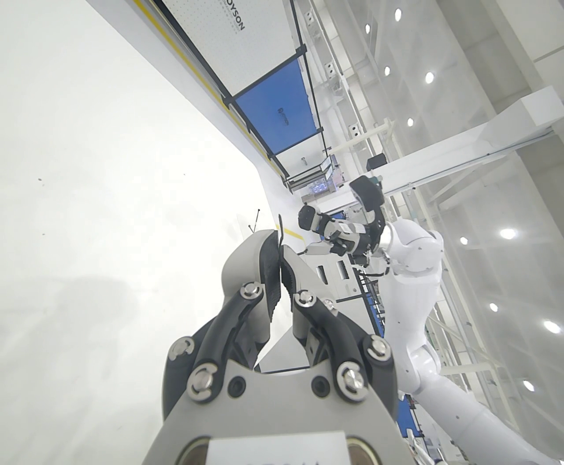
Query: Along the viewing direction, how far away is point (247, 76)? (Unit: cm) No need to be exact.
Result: approximately 179 cm
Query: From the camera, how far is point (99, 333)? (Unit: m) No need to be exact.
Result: approximately 0.17 m
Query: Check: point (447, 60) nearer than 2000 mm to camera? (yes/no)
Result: no
